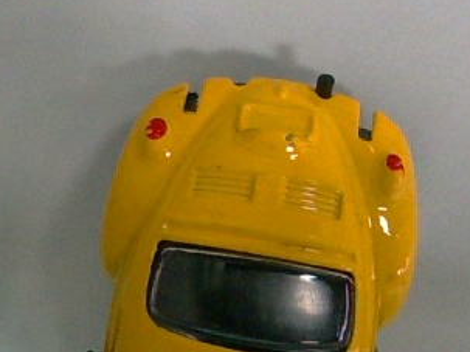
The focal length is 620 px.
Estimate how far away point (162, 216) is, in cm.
8.0
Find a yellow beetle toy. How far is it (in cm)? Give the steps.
Pixel: (262, 200)
Endpoints: (110, 311), (375, 346)
Span in pixels = √((375 − 110)² + (346 − 311)²) = 267 px
Physical span ≈ 3.4 cm
Depth = focal length × physical span / span in pixels = 620 × 3.4 / 267 = 7.9 cm
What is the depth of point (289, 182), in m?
0.078
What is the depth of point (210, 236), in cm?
7.8
